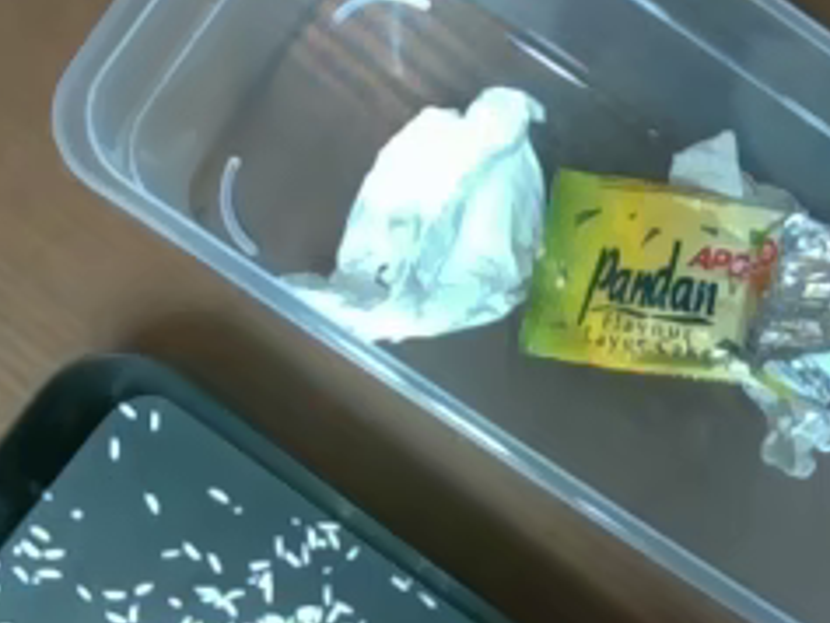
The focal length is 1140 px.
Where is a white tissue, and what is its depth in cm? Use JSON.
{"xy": [443, 225], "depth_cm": 32.6}
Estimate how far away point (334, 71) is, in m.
0.364
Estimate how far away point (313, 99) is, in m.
0.363
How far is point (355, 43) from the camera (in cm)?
36.6
